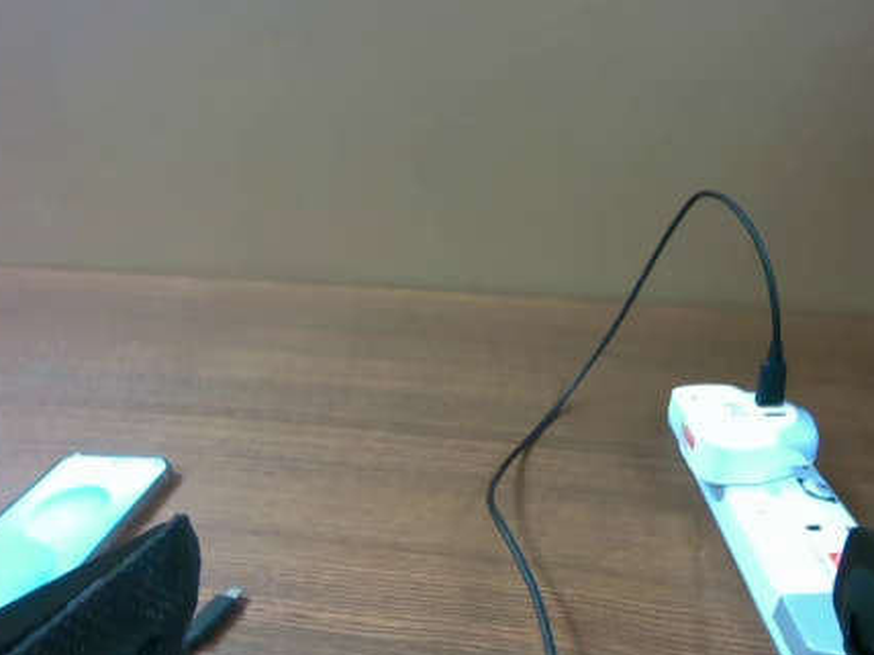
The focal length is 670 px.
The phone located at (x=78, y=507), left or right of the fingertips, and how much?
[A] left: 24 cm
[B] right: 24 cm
[A] left: 24 cm
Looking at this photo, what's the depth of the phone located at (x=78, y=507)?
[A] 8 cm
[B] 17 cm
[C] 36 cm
[C] 36 cm
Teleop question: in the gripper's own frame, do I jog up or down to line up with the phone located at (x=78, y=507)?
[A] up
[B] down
[B] down
